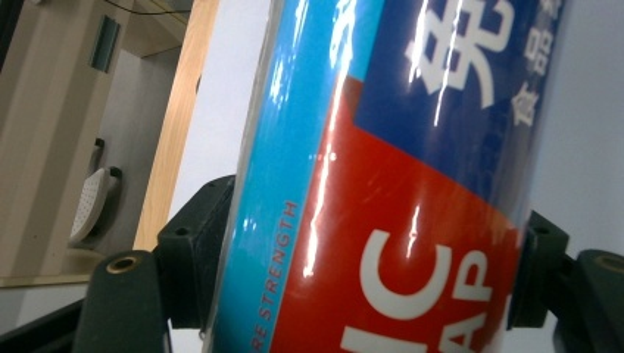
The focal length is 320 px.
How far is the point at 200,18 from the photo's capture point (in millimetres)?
431

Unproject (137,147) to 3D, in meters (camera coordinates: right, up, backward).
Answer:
(-0.808, 0.131, -1.482)

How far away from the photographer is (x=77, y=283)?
1.08 meters

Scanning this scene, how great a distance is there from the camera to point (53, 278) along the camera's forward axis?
1.04m

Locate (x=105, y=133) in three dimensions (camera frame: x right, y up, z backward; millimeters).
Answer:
(-1102, 230, -1698)

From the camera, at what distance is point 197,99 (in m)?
0.38

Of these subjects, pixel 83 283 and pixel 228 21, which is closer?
pixel 228 21

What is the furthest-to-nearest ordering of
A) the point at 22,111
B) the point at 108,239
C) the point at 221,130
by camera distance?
the point at 108,239
the point at 22,111
the point at 221,130

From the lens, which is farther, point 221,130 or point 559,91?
point 221,130

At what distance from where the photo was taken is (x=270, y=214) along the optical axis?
62 mm

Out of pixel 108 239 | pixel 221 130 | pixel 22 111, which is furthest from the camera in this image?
pixel 108 239

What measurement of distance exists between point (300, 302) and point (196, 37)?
0.45m

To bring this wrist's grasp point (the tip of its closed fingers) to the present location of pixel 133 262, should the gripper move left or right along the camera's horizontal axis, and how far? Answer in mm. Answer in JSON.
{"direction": "left", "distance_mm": 48}

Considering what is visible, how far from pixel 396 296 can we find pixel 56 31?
4.431 ft

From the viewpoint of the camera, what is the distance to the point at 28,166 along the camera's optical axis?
0.97 metres

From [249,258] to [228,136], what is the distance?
284 millimetres

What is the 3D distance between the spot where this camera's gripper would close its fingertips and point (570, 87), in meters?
0.16

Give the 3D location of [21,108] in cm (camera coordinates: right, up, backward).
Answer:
(-86.9, 20.4, -95.0)

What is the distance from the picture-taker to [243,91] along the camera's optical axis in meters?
0.33

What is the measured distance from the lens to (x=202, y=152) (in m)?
0.35

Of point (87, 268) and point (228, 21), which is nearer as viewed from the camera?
point (228, 21)

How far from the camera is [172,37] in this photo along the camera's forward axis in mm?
1428

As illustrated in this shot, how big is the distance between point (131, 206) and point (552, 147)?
1.54 meters

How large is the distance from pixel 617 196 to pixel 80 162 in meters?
1.34

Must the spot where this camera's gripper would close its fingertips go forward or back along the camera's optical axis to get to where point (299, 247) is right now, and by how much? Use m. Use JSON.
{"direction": "back", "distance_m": 0.054}

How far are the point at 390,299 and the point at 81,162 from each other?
132.3 cm

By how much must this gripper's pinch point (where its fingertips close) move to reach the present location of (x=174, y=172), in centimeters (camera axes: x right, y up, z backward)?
(-18.1, 1.1, -28.6)
